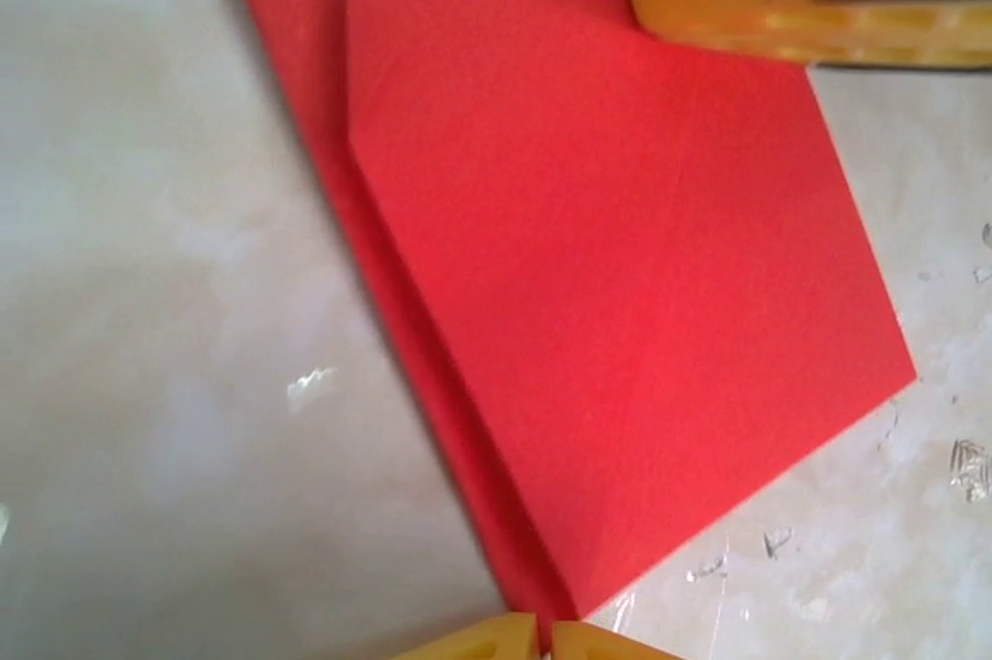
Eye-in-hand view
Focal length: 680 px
(1) How deep is the red paper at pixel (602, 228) relative to the fingertips, in the gripper's pointing direction? Answer in cm.
Solution: 3.8 cm
(2) Would the tool's pointing direction hit within 3 cm of the red paper? (yes/no)
Solution: no
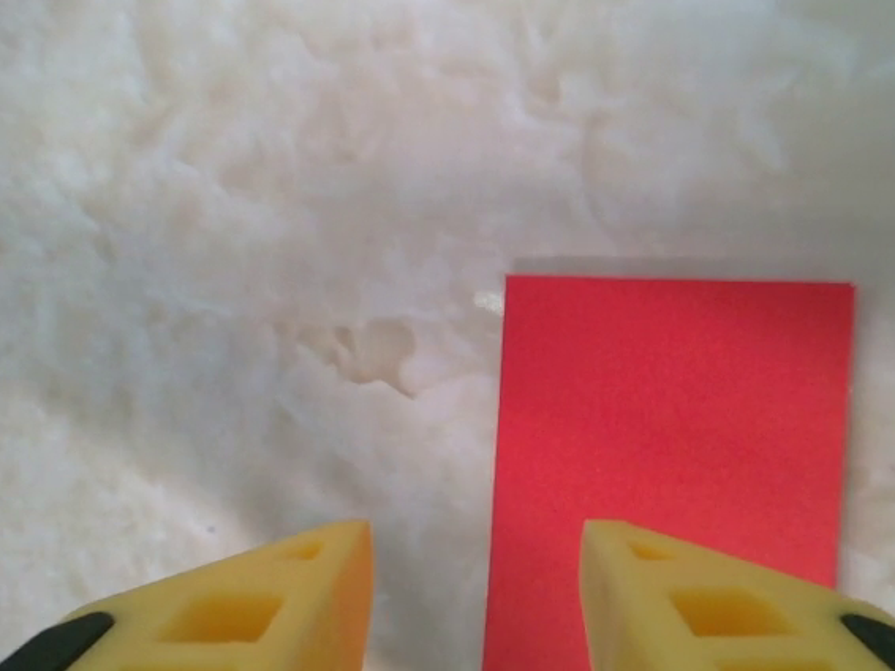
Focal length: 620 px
(3) How deep is the red paper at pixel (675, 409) relative to the fingertips, in the gripper's pointing direction? Answer in cm.
Solution: 7.4 cm
